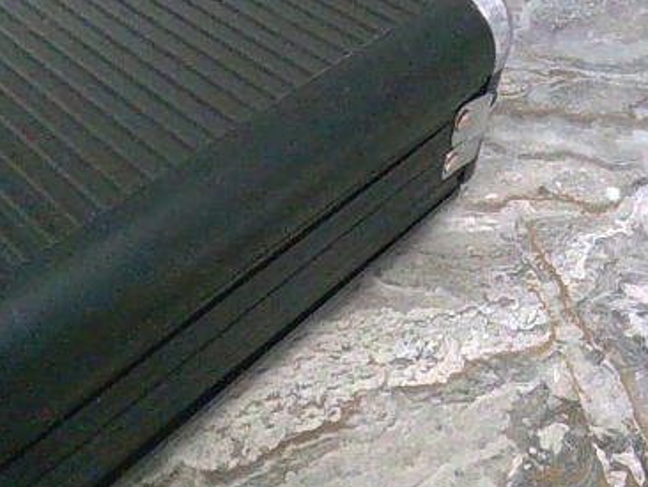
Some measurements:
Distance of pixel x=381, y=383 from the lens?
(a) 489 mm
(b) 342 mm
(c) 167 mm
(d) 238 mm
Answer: (c) 167 mm
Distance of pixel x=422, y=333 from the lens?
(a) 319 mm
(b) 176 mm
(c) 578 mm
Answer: (b) 176 mm
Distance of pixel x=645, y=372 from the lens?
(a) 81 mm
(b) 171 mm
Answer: (b) 171 mm
